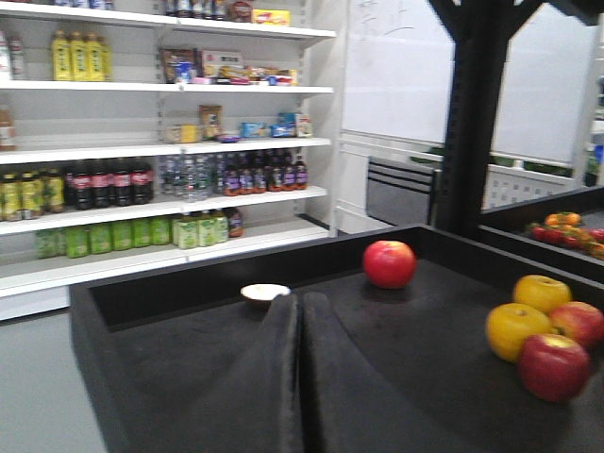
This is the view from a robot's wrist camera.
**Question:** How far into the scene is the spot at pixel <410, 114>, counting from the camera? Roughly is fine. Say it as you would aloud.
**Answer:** Seven feet

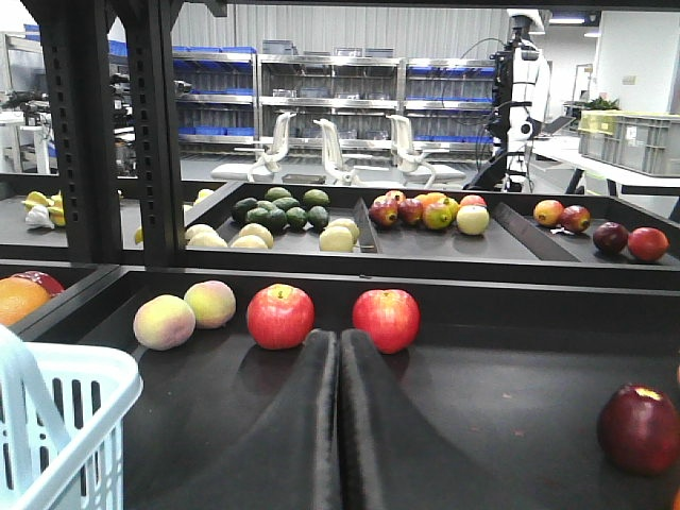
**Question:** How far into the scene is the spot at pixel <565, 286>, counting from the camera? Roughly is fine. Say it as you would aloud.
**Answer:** Three feet

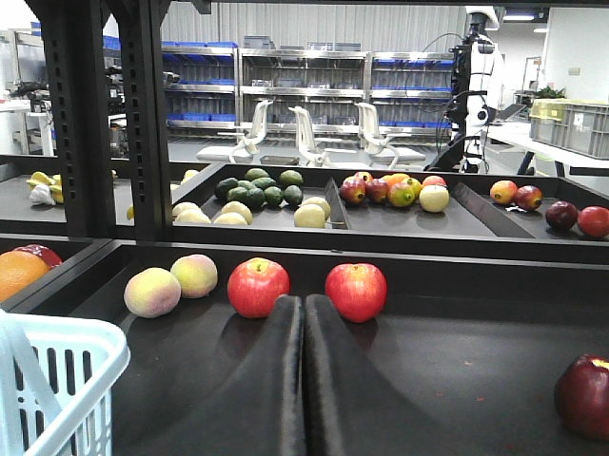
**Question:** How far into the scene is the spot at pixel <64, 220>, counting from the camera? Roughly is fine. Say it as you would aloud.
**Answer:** Four feet

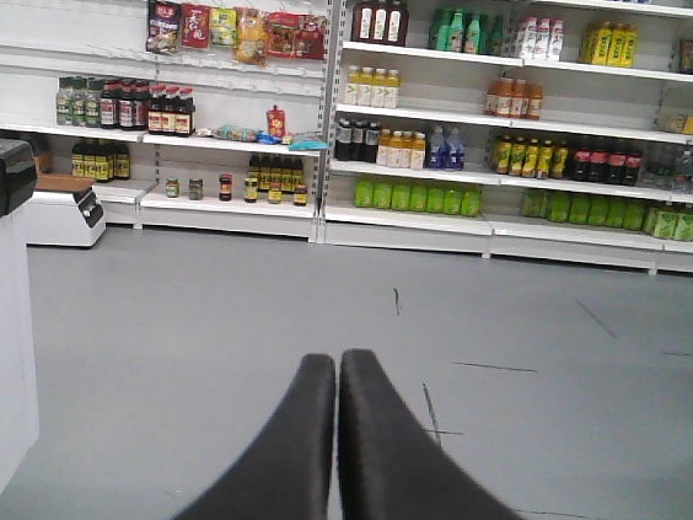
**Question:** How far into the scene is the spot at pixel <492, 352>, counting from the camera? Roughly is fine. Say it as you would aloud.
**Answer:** Seven feet

